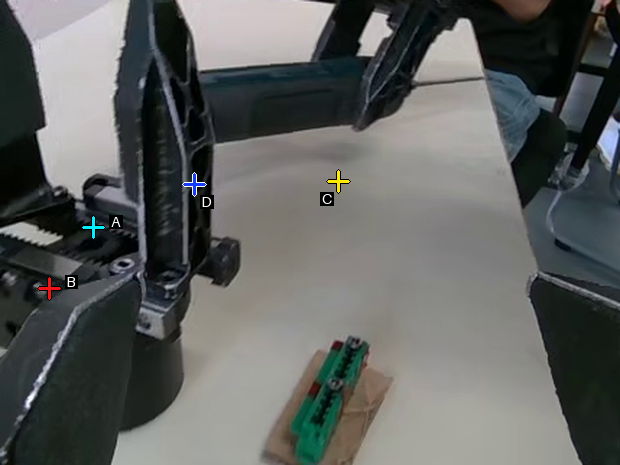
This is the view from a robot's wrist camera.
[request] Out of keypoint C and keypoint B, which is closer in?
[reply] Keypoint B.
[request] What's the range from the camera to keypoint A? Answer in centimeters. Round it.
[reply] About 18 centimeters.
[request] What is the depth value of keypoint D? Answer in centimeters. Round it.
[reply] About 15 centimeters.
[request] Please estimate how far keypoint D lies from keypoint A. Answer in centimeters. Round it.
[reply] About 5 centimeters.
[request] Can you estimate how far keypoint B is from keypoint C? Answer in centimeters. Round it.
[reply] About 21 centimeters.
